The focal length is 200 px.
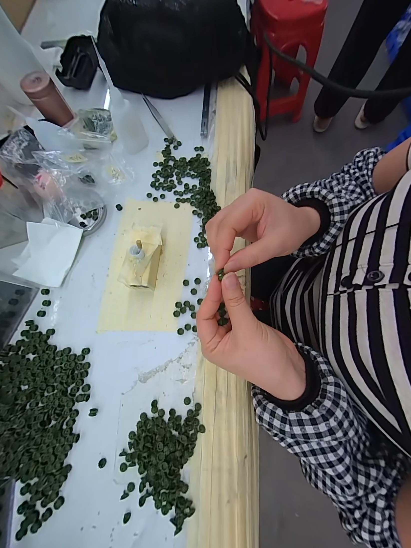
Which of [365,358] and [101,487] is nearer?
[365,358]

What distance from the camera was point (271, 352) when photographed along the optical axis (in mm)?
168

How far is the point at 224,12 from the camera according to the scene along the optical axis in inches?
11.50

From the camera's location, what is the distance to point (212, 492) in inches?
8.16

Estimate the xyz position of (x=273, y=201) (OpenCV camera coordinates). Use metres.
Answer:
(0.065, -0.069, 0.188)

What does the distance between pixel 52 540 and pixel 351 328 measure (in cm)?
37.2

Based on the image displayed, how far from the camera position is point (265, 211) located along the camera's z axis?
187mm

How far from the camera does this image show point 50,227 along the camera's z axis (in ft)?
0.903

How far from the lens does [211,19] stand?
301 millimetres

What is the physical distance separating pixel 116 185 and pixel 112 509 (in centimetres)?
40.8

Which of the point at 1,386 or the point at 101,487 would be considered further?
the point at 1,386

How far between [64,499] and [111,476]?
0.176ft

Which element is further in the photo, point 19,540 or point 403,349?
point 19,540

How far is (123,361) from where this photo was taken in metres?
0.250

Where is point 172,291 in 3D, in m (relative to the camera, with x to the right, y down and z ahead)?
(-0.045, 0.023, 0.269)

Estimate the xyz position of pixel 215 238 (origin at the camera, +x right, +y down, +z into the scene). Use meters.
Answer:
(0.009, -0.035, 0.190)

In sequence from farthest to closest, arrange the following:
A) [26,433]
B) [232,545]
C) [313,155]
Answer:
[313,155], [26,433], [232,545]

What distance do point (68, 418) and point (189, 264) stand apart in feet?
0.769

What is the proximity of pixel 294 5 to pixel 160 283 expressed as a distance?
5.056 ft

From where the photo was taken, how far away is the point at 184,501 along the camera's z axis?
0.685 ft

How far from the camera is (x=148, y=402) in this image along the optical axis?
235 mm

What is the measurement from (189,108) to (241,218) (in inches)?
12.12

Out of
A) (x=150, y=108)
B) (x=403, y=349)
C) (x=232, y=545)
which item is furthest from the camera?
(x=150, y=108)
